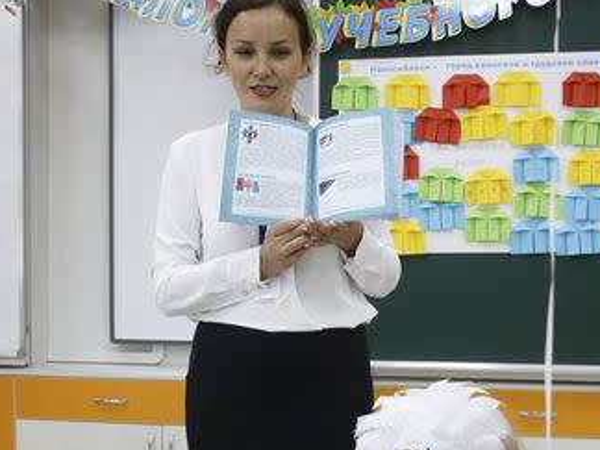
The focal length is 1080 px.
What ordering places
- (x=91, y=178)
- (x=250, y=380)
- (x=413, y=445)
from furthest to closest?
(x=91, y=178) > (x=250, y=380) > (x=413, y=445)

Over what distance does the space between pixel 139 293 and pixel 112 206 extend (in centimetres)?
35

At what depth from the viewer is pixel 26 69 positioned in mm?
3968

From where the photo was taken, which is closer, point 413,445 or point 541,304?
point 413,445

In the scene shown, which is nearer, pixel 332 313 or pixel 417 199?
pixel 332 313

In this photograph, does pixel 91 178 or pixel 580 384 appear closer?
pixel 580 384

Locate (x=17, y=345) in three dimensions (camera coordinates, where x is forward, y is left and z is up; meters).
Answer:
(3.93, 1.03, -0.44)

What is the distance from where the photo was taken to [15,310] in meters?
3.94

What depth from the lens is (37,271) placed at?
13.6 feet

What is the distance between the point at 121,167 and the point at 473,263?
1.41m

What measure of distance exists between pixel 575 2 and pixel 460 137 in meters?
0.57

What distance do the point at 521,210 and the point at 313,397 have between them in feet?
5.92

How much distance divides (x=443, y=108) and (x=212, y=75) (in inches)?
36.2

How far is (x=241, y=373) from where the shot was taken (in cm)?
196

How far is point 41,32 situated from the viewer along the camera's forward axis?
4167 mm

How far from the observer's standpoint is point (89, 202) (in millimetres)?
4201

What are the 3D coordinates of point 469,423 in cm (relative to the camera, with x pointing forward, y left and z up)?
(122, -19, -23)

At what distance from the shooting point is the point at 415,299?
3.65 m

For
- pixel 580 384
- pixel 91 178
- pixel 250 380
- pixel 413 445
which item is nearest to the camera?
pixel 413 445

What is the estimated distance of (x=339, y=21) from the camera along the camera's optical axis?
3681mm

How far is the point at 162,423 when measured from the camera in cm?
376

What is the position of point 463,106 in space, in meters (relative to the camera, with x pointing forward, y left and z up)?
(3.63, -0.55, 0.39)

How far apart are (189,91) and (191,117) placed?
10 cm
